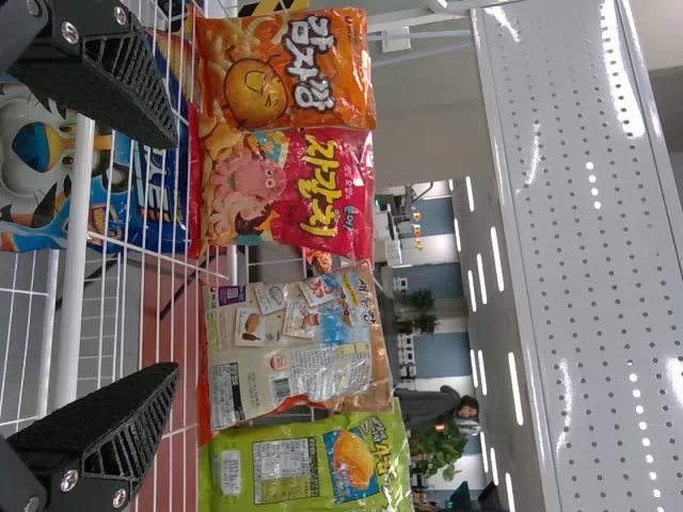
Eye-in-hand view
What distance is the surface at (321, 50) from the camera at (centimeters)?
Around 52.0 cm.

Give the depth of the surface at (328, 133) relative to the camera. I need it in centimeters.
Around 51.0 cm.

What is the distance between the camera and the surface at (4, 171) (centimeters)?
Around 44.2 cm.

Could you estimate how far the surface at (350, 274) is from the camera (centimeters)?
Around 48.1 cm.

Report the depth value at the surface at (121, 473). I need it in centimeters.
Around 11.0 cm.

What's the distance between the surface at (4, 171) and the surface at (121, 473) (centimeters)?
Around 47.3 cm.

